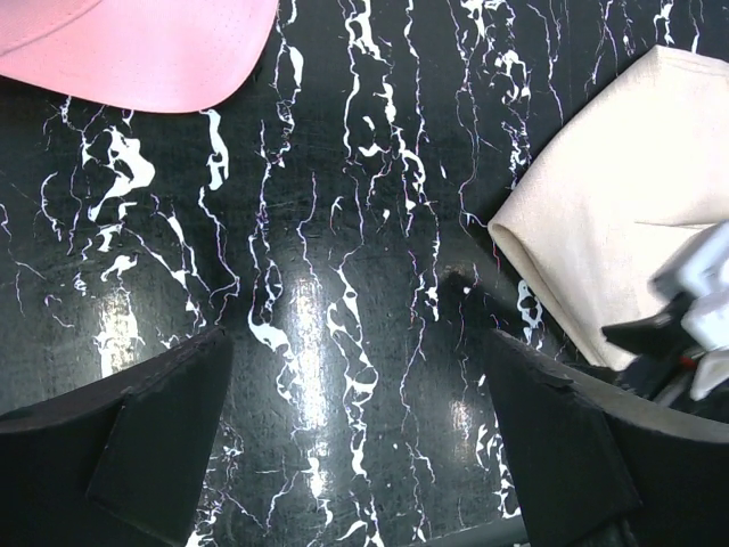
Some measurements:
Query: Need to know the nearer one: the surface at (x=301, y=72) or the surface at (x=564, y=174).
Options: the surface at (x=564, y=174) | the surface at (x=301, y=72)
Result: the surface at (x=301, y=72)
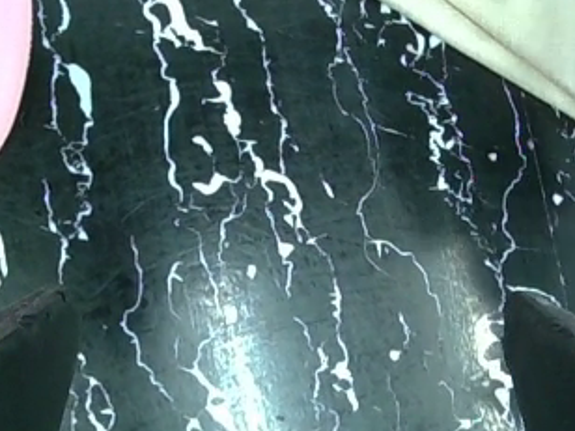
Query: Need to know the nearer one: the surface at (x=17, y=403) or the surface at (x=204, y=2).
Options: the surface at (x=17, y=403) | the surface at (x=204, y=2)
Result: the surface at (x=17, y=403)
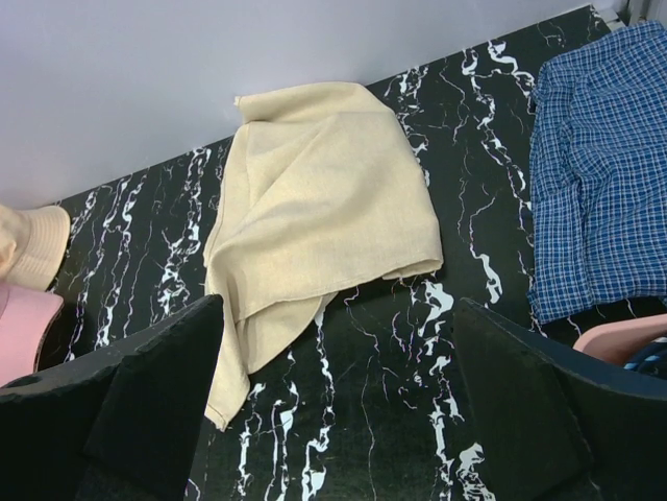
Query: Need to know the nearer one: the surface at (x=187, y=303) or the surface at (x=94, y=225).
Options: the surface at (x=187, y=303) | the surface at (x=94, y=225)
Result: the surface at (x=187, y=303)
